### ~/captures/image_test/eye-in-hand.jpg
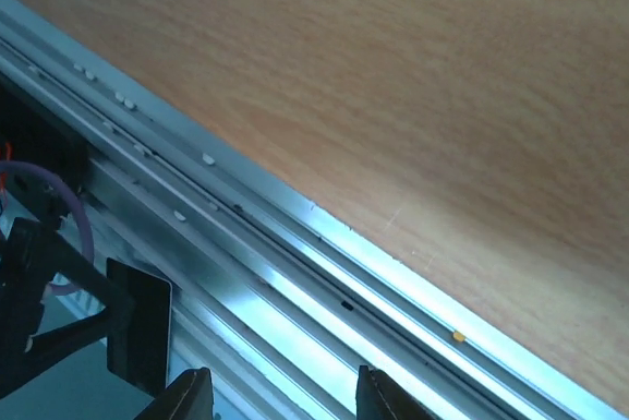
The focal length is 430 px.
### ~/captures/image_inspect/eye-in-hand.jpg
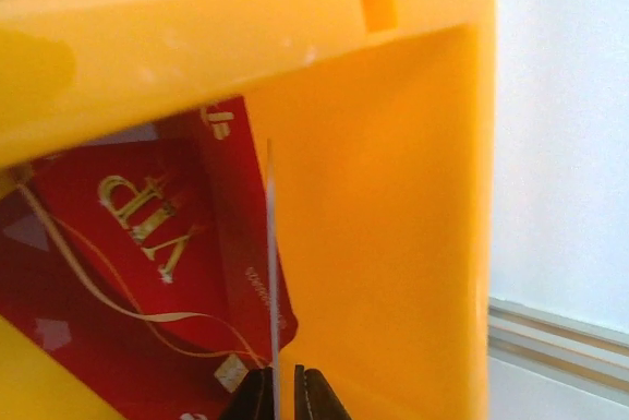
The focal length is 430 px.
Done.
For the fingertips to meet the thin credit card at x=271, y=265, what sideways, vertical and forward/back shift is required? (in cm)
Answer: 0.4 centimetres left, 1.1 centimetres up, 3.8 centimetres forward.
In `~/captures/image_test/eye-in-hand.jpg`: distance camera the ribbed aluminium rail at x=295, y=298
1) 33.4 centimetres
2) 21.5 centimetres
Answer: 2) 21.5 centimetres
